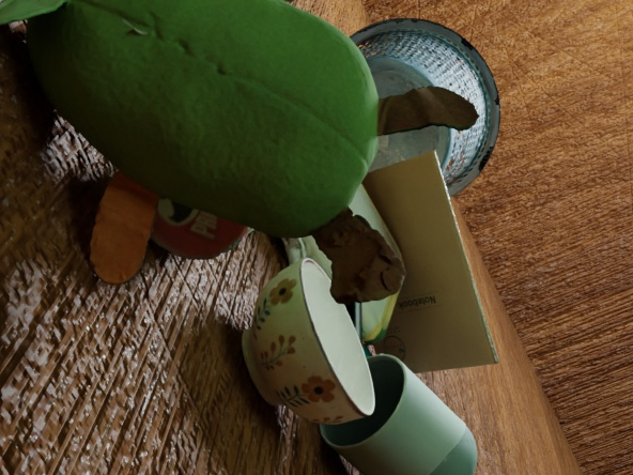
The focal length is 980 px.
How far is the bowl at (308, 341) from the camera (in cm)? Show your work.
Edge pixels: (290, 263), (356, 420)
Real size ≈ 11.4 cm
Size in pixels = √((356 − 290)² + (420 − 263)²) = 170 px
Depth = focal length × real size / size in pixels = 980 × 11.4 / 170 = 65.7 cm
